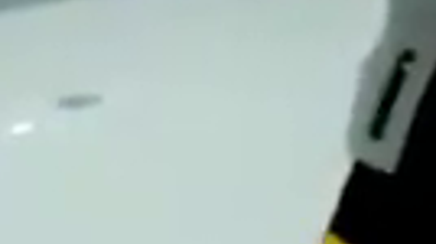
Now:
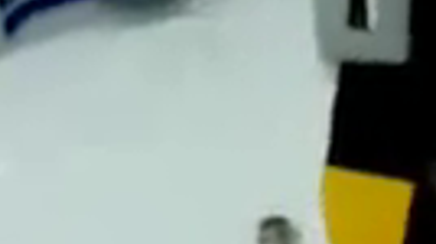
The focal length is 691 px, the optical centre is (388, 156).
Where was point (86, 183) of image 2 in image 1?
[196, 119]
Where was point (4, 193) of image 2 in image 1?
[112, 116]
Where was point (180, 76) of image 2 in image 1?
[292, 34]
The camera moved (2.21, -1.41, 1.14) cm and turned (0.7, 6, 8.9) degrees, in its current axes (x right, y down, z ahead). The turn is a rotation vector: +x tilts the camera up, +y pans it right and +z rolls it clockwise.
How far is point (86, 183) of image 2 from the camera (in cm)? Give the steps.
Same point in image 1: (196, 119)
Lens distortion: too large to triangulate
Depth ~ 43.5 cm
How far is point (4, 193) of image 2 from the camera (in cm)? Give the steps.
Same point in image 1: (112, 116)
Lens distortion: too large to triangulate
Depth ~ 42.8 cm
